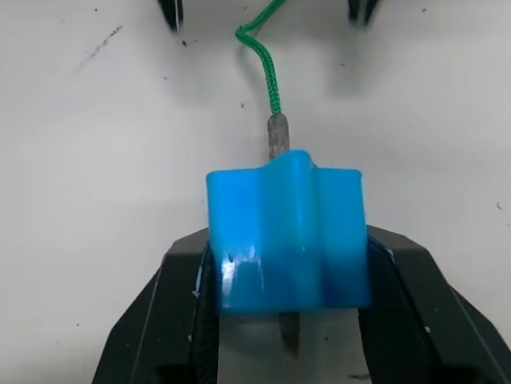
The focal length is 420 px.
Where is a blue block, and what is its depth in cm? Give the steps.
Location: (288, 224)
Edge pixels: (209, 236), (365, 226)
Span in the image = sqrt((365 - 209)**2 + (236 - 226)**2) = 156 px
Physical span ~ 3.1 cm
Depth = focal length * physical span / span in the image = 420 * 3.1 / 156 = 8.3 cm
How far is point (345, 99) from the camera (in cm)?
11.7
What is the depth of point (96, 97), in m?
0.12
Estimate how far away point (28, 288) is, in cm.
9.6
